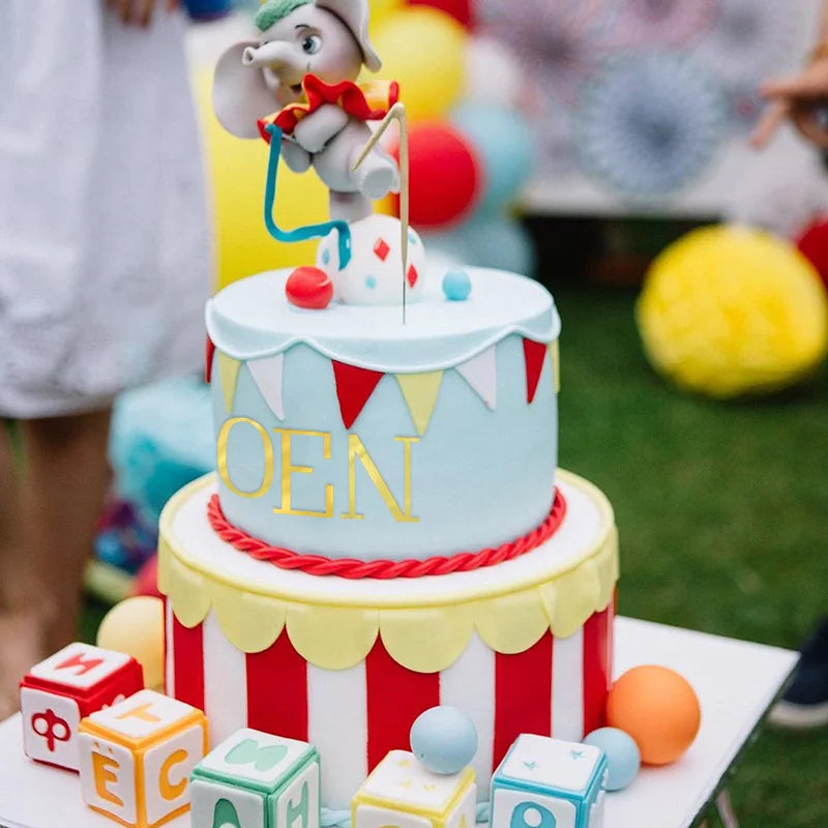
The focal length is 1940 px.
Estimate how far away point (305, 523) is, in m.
0.84
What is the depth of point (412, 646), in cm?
82.6
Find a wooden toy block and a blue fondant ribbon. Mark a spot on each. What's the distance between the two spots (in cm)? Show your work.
Wooden toy block: at (71, 698), depth ≈ 87.4 cm
Blue fondant ribbon: at (299, 230), depth ≈ 86.1 cm
Offset across the image ≈ 23.4 cm
Depth offset = 87.4 - 86.1 = 1.3 cm
Distance = sqrt(offset across the image^2 + depth offset^2) = sqrt(23.4^2 + 1.3^2) = 23.4 cm
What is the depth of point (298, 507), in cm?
84.1
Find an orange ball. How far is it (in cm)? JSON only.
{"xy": [655, 712], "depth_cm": 87.0}
